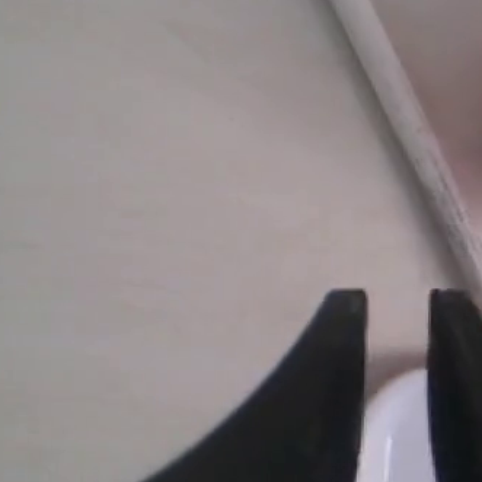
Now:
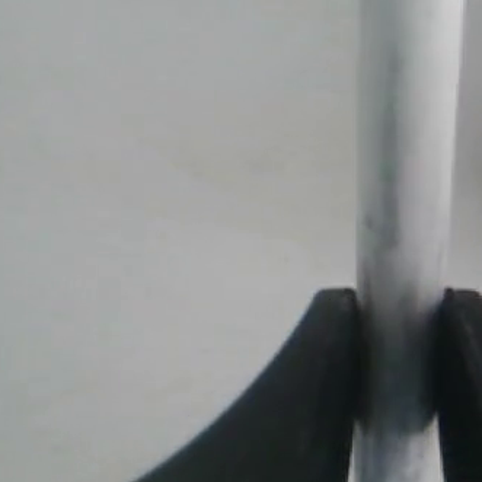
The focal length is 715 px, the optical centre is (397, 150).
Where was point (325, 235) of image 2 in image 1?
[271, 112]
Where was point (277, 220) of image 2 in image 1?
[235, 93]
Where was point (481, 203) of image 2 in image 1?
[398, 109]
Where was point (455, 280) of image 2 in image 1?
[371, 168]
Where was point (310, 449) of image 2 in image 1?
on the gripper
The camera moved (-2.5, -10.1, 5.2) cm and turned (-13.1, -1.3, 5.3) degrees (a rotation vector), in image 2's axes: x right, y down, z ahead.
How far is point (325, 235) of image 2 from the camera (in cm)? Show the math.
Same point in image 1: (271, 112)
Lens distortion: small
With the camera's turn undone = (271, 112) rotated by (13.1, 1.3, -5.3) degrees = (272, -45)
Parallax in y = -45 - 235 = -280 px
Pixels from centre = -45 - 150 = -195 px
Depth = (focal length * move down - pixels from centre * move ahead) / parallax = (715 * (-10.1) - (-195) * 5.2) / (-280) = (-7221.5 - (-1014)) / (-280) = -6207.5 / (-280) = 22.2 cm
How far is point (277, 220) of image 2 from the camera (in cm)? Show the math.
Same point in image 1: (235, 93)
Lens distortion: small
With the camera's turn undone = (235, 93) rotated by (13.1, 1.3, -5.3) degrees = (233, -61)
Parallax in y = -61 - 220 = -281 px
Pixels from centre = -61 - 150 = -211 px
Depth = (focal length * move down - pixels from centre * move ahead) / parallax = (715 * (-10.1) - (-211) * 5.2) / (-281) = (-7221.5 - (-1097.2)) / (-281) = -6124.3 / (-281) = 21.8 cm
